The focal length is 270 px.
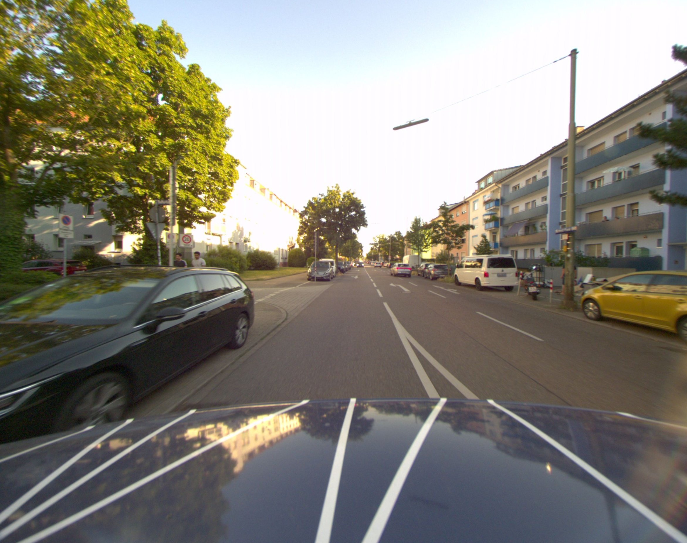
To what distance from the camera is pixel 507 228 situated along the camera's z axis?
3467 centimetres

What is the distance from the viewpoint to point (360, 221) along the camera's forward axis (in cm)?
2711

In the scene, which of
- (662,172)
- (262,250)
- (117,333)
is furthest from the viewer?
(262,250)

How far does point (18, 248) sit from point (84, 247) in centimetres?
1607

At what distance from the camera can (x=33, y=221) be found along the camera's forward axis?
10.3m

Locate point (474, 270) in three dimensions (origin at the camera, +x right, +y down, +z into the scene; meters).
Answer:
(7.68, -0.03, 15.30)

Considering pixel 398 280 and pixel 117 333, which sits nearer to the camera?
pixel 117 333

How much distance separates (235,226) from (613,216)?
34.3m

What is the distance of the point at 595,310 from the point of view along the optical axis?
282 inches

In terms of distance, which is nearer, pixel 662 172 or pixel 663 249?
pixel 662 172

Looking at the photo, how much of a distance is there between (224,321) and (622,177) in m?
29.2

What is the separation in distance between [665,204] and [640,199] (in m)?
12.9

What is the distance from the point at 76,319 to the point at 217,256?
884 inches

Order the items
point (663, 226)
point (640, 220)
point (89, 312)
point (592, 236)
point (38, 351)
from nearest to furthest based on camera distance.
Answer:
point (38, 351), point (89, 312), point (663, 226), point (640, 220), point (592, 236)

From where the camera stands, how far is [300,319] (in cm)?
782

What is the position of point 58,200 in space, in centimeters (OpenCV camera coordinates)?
(-1079, -269, 1049)

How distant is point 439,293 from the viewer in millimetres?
14017

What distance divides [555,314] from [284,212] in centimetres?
4655

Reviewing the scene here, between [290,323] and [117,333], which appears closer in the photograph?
[117,333]

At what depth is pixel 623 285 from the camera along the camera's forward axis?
21.5 ft

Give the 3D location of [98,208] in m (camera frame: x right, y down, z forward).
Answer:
(-20.19, -5.21, 22.71)

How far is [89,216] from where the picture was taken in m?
23.0

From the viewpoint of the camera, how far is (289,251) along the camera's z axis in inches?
2150
